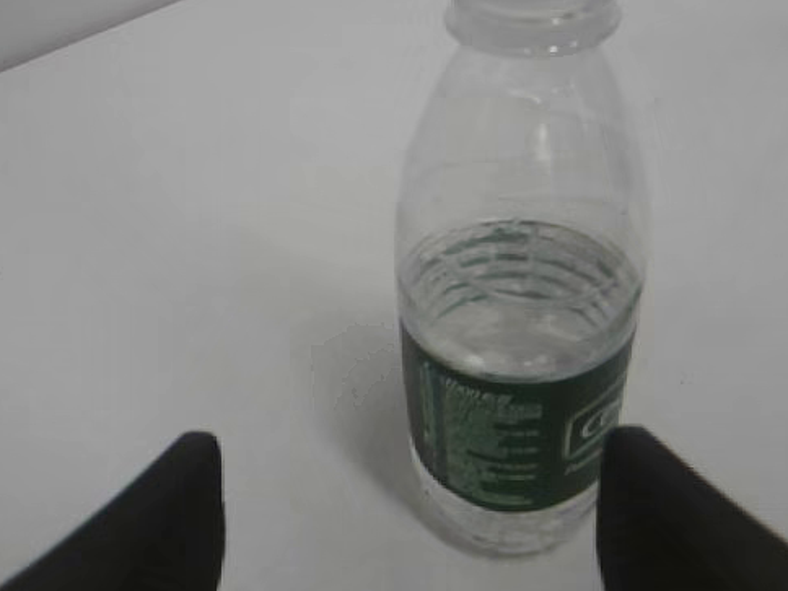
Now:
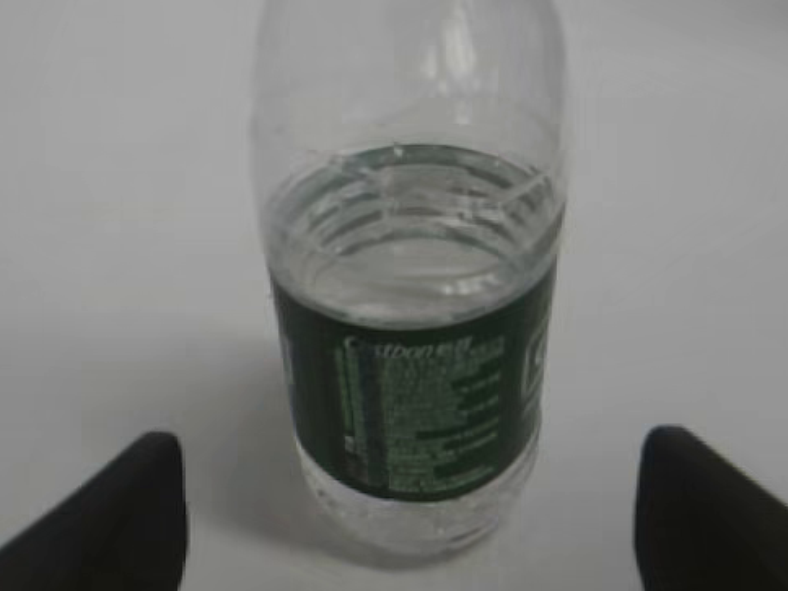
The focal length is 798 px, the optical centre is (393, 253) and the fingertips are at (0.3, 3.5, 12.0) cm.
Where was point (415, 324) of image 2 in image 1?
[472, 372]
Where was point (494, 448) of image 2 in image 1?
[532, 487]
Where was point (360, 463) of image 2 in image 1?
[432, 454]
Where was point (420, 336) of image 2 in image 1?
[472, 381]
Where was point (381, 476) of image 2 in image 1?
[444, 470]
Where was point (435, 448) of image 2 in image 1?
[480, 466]
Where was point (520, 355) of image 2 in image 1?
[560, 425]
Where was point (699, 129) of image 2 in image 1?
out of view
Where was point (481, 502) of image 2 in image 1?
[521, 524]
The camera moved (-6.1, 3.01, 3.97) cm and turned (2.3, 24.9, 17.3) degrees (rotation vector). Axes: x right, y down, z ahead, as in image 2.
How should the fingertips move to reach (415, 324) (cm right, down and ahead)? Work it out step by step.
Same point in image 1: (472, 372)
Lens distortion: small
With the camera's turn undone = (472, 372) rotated by (-2.3, -24.9, -17.3) degrees = (159, 435)
Disparity in x = 159 - 415 = -256 px
Pixels from centre = 159 - 393 = -234 px
Depth = (focal length * move right - pixels from centre * move ahead) / disparity = (798 * (-6.1) - (-234) * 3.97) / (-256) = (-4867.8 - (-928.98)) / (-256) = -3938.82 / (-256) = 15.4 cm
Right of the camera = (x - centre x) * depth / focal length = (415 - 393) * 15.4 / 798 = 0.4 cm
Down from the camera = (y - centre y) * depth / focal length = (324 - 253) * 15.4 / 798 = 1.4 cm
Offset = (right, down, depth) - fingertips = (0.4, 1.4, 15.4) - (0.3, 3.5, 12.0) = (0.1, -2.1, 3.4) cm
If I closed now, would that point be between the fingertips? no
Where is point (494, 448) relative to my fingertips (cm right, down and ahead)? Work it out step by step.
Same point in image 1: (532, 487)
Lens distortion: small
With the camera's turn undone = (532, 487) rotated by (-2.3, -24.9, -17.3) degrees = (255, 523)
Disparity in x = 255 - 494 = -239 px
Pixels from centre = 255 - 393 = -138 px
Depth = (focal length * move right - pixels from centre * move ahead) / disparity = (798 * (-6.1) - (-138) * 3.97) / (-239) = (-4867.8 - (-547.86)) / (-239) = -4319.94 / (-239) = 18.1 cm
Right of the camera = (x - centre x) * depth / focal length = (494 - 393) * 18.1 / 798 = 2.3 cm
Down from the camera = (y - centre y) * depth / focal length = (448 - 253) * 18.1 / 798 = 4.4 cm
Offset = (right, down, depth) - fingertips = (2.3, 4.4, 18.1) - (0.3, 3.5, 12.0) = (2.0, 0.9, 6.1) cm
If I closed now, would that point be between the fingertips? no
